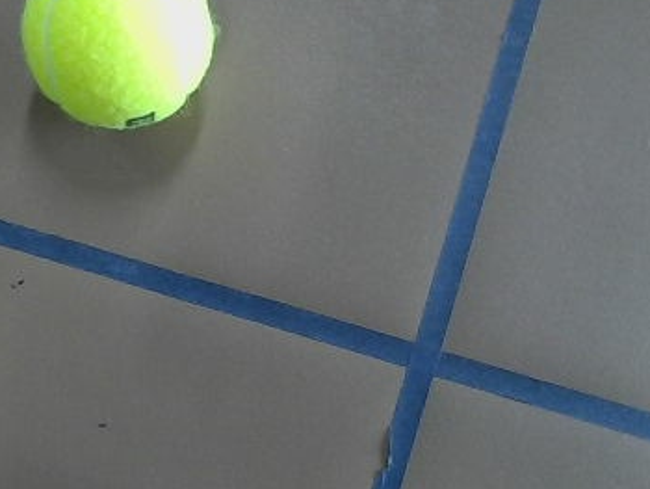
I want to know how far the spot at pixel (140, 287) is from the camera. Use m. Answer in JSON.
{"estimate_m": 0.328}
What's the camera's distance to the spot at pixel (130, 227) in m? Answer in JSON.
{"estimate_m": 0.332}
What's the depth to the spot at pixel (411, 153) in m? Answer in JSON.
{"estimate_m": 0.342}
